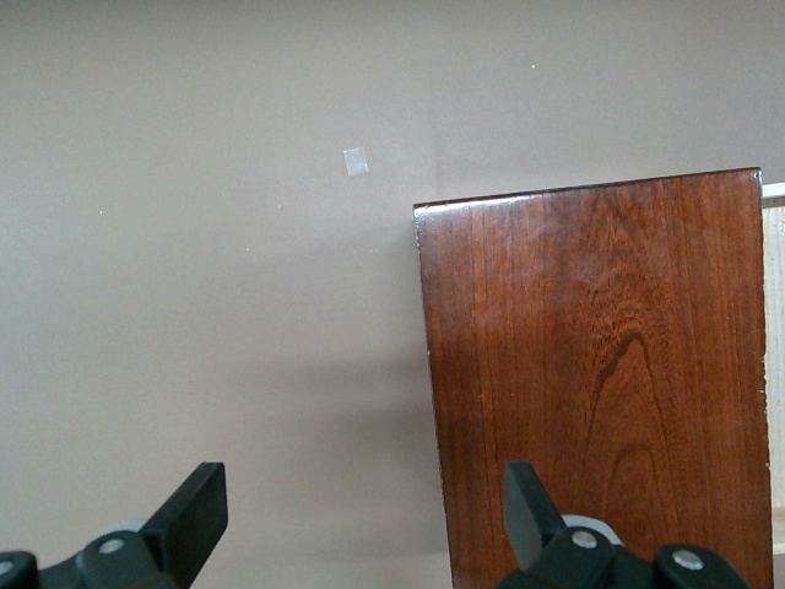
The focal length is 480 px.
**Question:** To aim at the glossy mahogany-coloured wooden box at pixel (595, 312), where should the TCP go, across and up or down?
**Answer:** Adjust 16.0 centimeters to the right and 3.6 centimeters up.

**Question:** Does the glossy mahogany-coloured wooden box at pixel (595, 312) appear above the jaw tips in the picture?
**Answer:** Yes.

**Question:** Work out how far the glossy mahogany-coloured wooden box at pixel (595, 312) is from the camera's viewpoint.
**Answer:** Approximately 35.8 centimeters.

